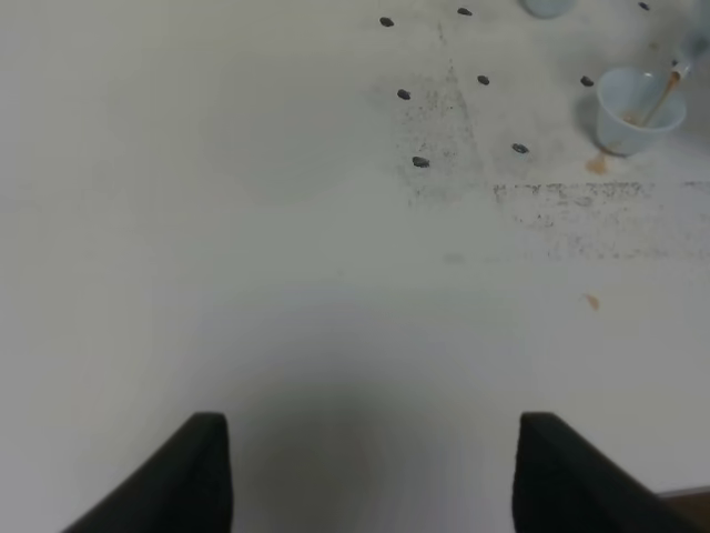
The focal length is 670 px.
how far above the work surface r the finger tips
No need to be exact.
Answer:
20cm
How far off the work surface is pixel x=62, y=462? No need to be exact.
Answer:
0cm
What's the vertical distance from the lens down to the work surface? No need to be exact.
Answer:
31cm
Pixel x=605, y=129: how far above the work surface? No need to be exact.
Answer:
2cm
